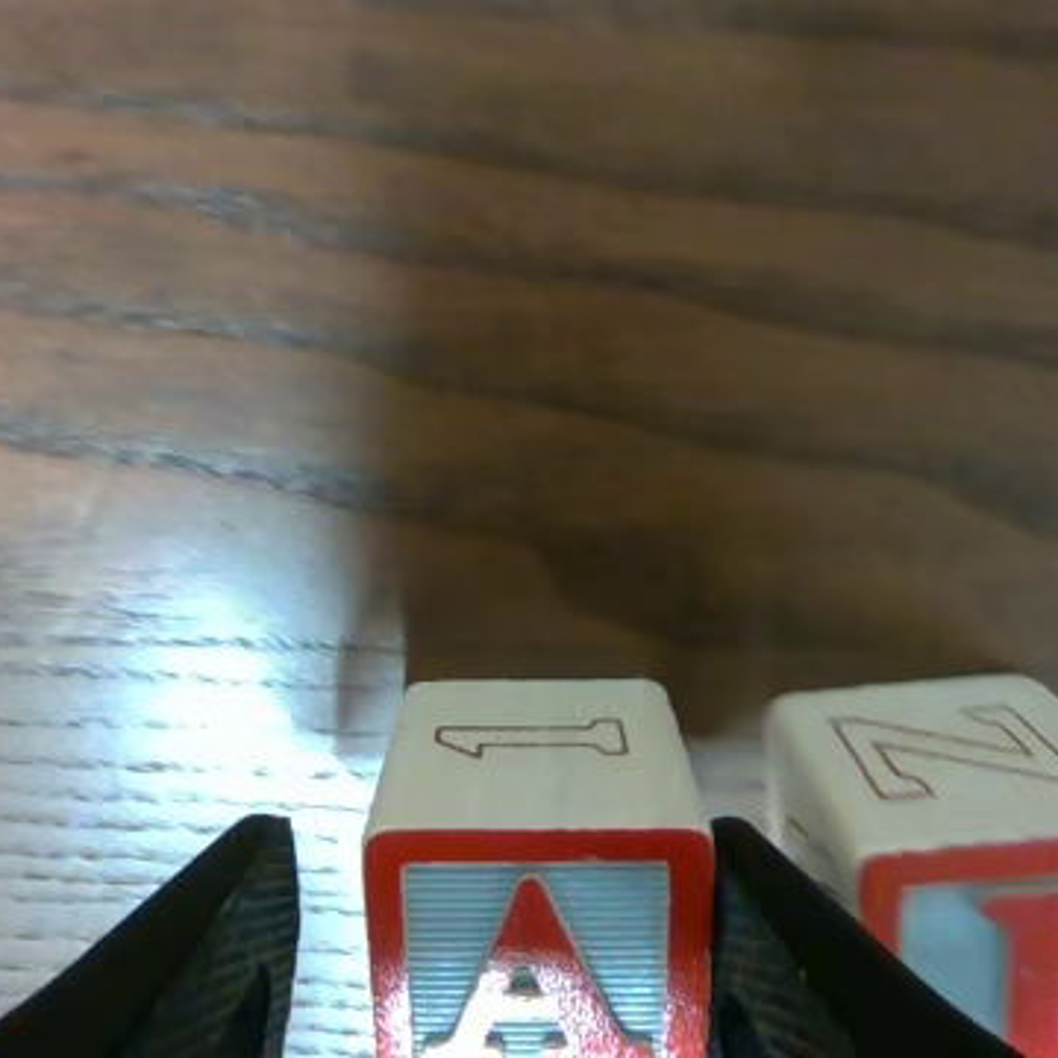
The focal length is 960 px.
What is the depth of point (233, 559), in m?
0.105
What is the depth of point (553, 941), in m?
0.081
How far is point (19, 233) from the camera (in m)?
0.097
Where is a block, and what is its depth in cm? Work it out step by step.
Pixel: (542, 841)
Edges: (365, 869), (712, 869)
Apparent size = 712 - 365 = 347 px
Physical size ~ 2.9 cm
Distance from the camera = focal length * physical size / apparent size = 960 * 2.9 / 347 = 8.0 cm
